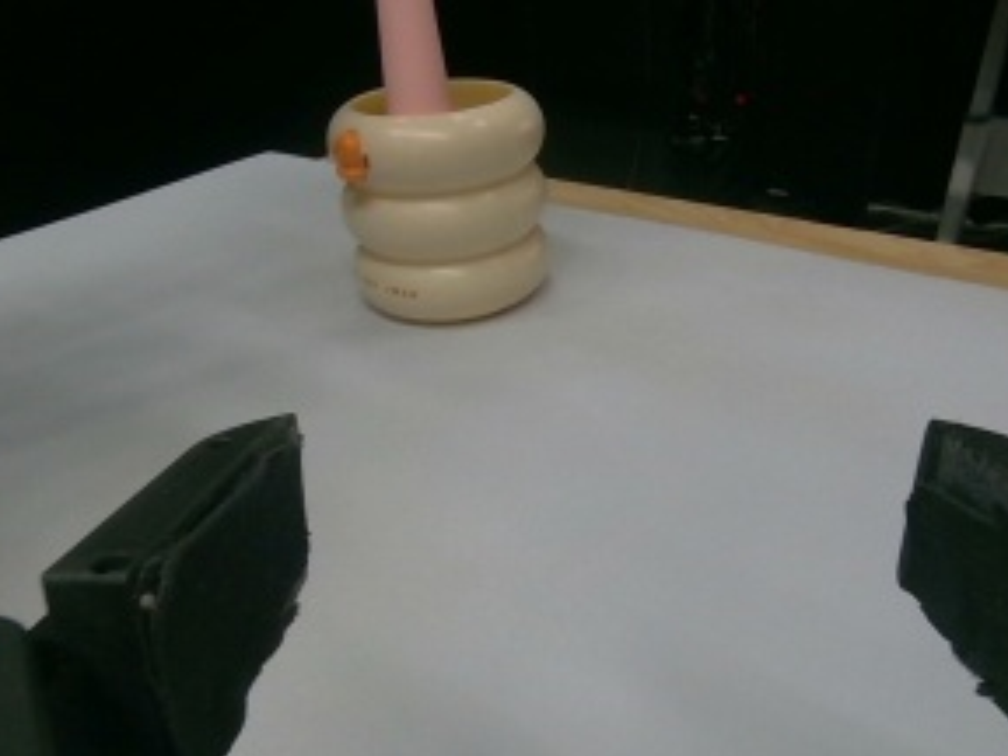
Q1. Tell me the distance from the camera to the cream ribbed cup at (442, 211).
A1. The cream ribbed cup at (442, 211) sits 34cm from the camera.

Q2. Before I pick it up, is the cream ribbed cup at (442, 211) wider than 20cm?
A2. nope

